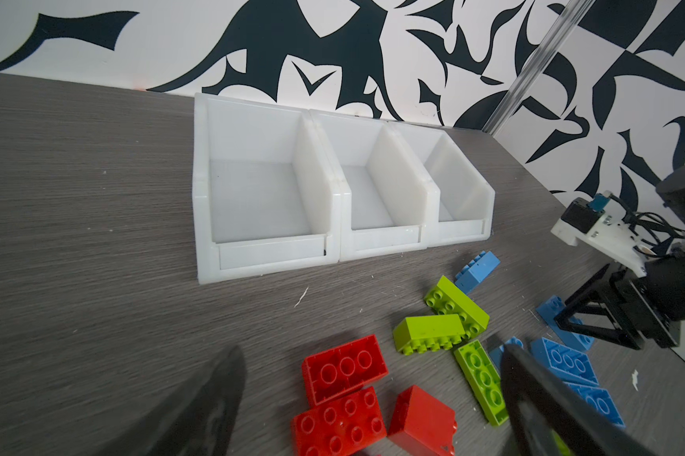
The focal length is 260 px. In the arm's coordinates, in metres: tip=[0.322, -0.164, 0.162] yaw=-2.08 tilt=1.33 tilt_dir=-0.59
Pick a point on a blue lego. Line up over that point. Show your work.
Blue lego: pixel (568, 362)
Going straight down, the gripper lands at: (299, 440)
Gap right in the image ≈ 0.293 m
Gap up in the image ≈ 0.080 m
Image right, in the arm's axes = (cos(yaw), sin(yaw)) = (cos(-2.08), sin(-2.08)) = (-0.487, -0.873)
Image up, in the arm's axes = (-sin(yaw), cos(yaw)) = (0.873, -0.487)
Move = gap right × image right + gap up × image up = 0.293 × (-0.487, -0.873) + 0.080 × (0.873, -0.487) = (-0.073, -0.295) m
Target = tip + move = (0.322, -0.164) + (-0.073, -0.295) = (0.249, -0.459) m
Length of the move = √((-0.073)² + (-0.295)²) = 0.304 m
Lined up to begin with (within 0.02 m)? 0.304 ≥ 0.02, so no
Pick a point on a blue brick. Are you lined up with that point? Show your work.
Blue brick: pixel (573, 339)
Going straight down, the gripper lands at: (299, 440)
Gap right in the image ≈ 0.330 m
Gap up in the image ≈ 0.112 m
Image right, in the arm's axes = (cos(yaw), sin(yaw)) = (cos(-2.08), sin(-2.08)) = (-0.487, -0.873)
Image up, in the arm's axes = (-sin(yaw), cos(yaw)) = (0.873, -0.487)
Move = gap right × image right + gap up × image up = 0.330 × (-0.487, -0.873) + 0.112 × (0.873, -0.487) = (-0.063, -0.343) m
Target = tip + move = (0.322, -0.164) + (-0.063, -0.343) = (0.259, -0.507) m
Length of the move = √((-0.063)² + (-0.343)²) = 0.349 m
Lined up (within 0.02 m)? 0.349 ≥ 0.02, so no
